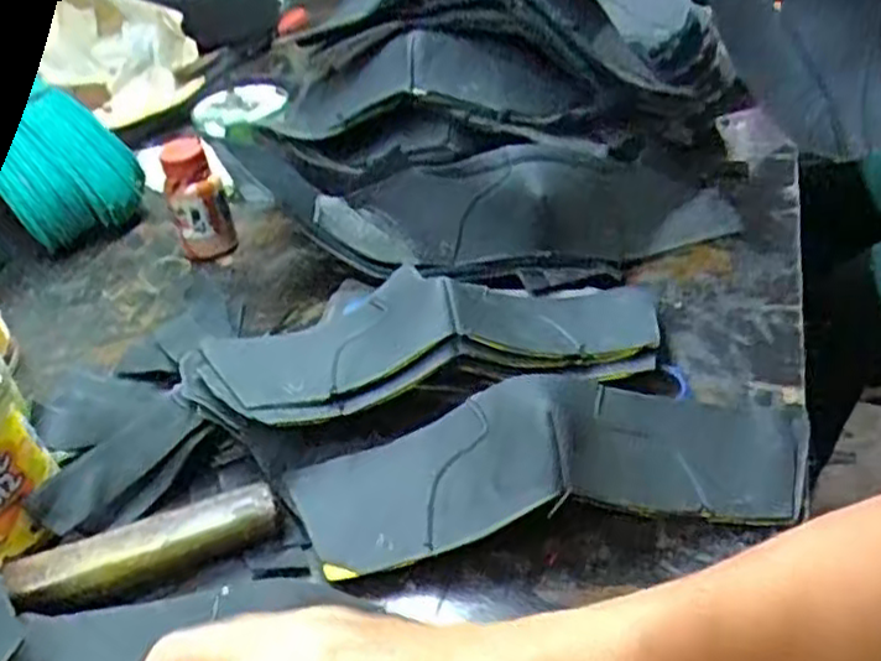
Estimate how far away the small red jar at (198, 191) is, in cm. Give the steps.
Edges: (177, 137), (215, 259)
Real size ~ 11.3 cm
Size in the image = sqrt((215 - 177)**2 + (259 - 137)**2) = 128 px
Focal length ~ 830 px
Distance = focal length * real size / size in the image = 830 * 11.3 / 128 = 73.3 cm
